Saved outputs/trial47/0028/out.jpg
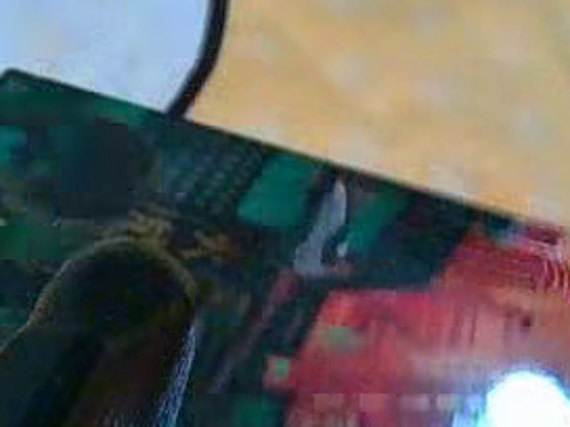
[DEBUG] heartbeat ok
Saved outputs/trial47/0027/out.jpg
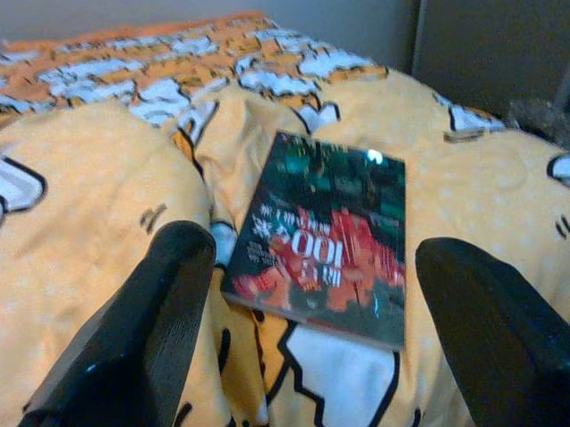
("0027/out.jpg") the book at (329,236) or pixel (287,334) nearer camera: pixel (287,334)
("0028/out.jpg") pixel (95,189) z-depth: 19.1 cm
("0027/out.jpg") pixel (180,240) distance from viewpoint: 9.0 cm
